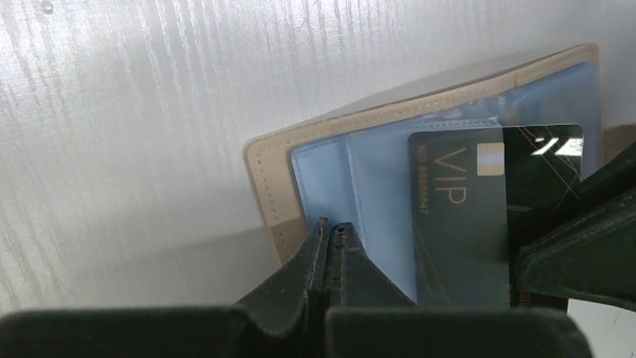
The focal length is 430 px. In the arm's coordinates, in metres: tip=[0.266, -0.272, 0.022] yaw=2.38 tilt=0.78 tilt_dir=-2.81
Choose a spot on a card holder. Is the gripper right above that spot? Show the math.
Card holder: at (351, 177)
Where the gripper would land: (328, 224)
Error right in the image ~ 0.008 m
Error up in the image ~ 0.018 m
Image right, in the arm's axes = (cos(yaw), sin(yaw)) = (cos(2.38), sin(2.38)) = (-0.724, 0.690)
Image up, in the arm's axes = (-sin(yaw), cos(yaw)) = (-0.690, -0.724)
Move = error right * image right + error up * image up = 0.008 * (-0.724, 0.690) + 0.018 * (-0.690, -0.724) = (-0.018, -0.008) m
New position = tip + move = (0.266, -0.272) + (-0.018, -0.008) = (0.248, -0.280) m
Length of the move = sqrt((-0.018)**2 + (-0.008)**2) = 0.01970 m
Lined up (within 0.02 m)? 0.01970 < 0.02, so yes
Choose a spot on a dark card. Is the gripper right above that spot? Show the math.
Dark card: at (479, 180)
Where the gripper would land: (328, 224)
Error right in the image ~ 0.041 m
Error up in the image ~ 0.019 m
Image right, in the arm's axes = (cos(yaw), sin(yaw)) = (cos(2.38), sin(2.38)) = (-0.724, 0.690)
Image up, in the arm's axes = (-sin(yaw), cos(yaw)) = (-0.690, -0.724)
Move = error right * image right + error up * image up = 0.041 * (-0.724, 0.690) + 0.019 * (-0.690, -0.724) = (-0.043, 0.015) m
New position = tip + move = (0.266, -0.272) + (-0.043, 0.015) = (0.223, -0.257) m
Length of the move = sqrt((-0.043)**2 + 0.015**2) = 0.046 m
Lined up (within 0.02 m)? 0.046 >= 0.02, so no
